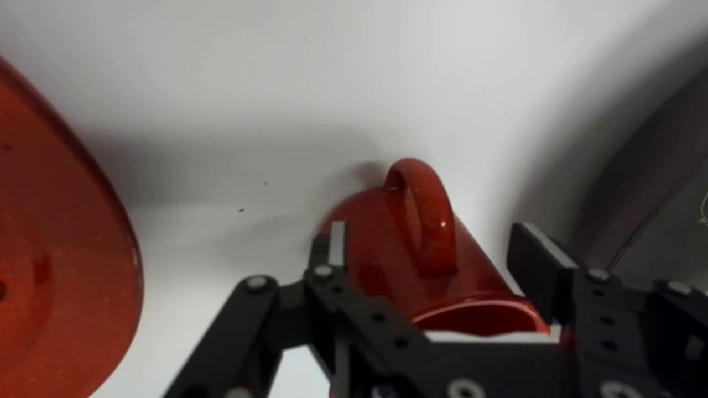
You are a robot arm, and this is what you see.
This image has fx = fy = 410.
From the camera, how far is the spot at (34, 149), in metres? No need to be exact.
about 0.13 m

Along the viewing direction, how far away is the spot at (110, 216), in metres? No need to be exact.
about 0.15 m

Does the spot at (504, 19) lie farther from the camera than the spot at (449, 140)? Reply YES or NO.
NO

I want the one farther from the camera, the spot at (258, 201) or the spot at (149, 131).
the spot at (258, 201)

Now find how far the spot at (216, 188) is from the spot at (110, 216). (in metres) No need to be exact.
about 0.04 m

What's the straight distance from the spot at (149, 131) over to the spot at (258, 201), in metres? No need to be exact.
about 0.05 m

Guess how far the spot at (216, 188) is from the lens. (in metres) No need to be exact.
about 0.18 m

